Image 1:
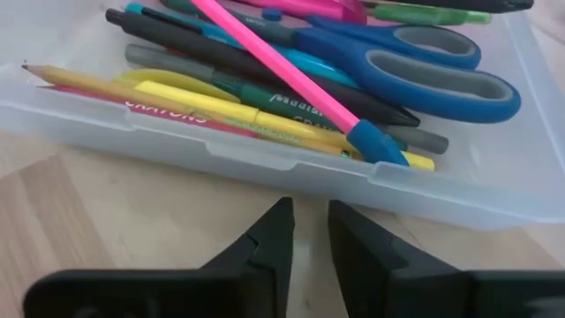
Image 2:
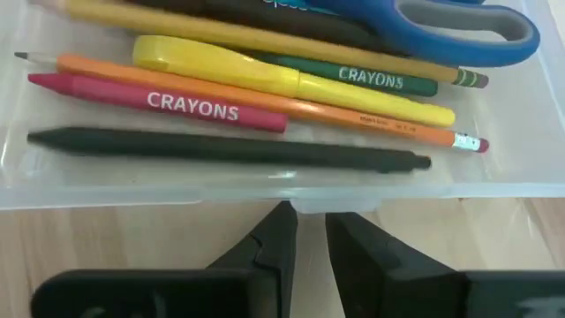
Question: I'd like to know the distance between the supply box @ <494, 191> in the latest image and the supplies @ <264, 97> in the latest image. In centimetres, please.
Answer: 11.4

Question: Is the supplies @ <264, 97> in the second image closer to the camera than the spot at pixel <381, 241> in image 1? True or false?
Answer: false

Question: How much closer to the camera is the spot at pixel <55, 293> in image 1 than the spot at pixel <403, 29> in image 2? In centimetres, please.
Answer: 6.4

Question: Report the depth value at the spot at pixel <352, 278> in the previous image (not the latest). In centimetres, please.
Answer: 7.9

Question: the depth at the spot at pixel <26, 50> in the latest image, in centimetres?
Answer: 9.8

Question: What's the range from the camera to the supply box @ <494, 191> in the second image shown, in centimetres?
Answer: 13.1

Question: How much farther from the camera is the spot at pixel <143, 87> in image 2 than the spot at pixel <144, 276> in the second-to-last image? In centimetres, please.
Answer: 6.0

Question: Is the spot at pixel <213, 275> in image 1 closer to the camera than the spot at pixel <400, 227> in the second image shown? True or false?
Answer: true

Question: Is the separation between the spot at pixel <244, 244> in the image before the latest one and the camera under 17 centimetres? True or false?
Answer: true

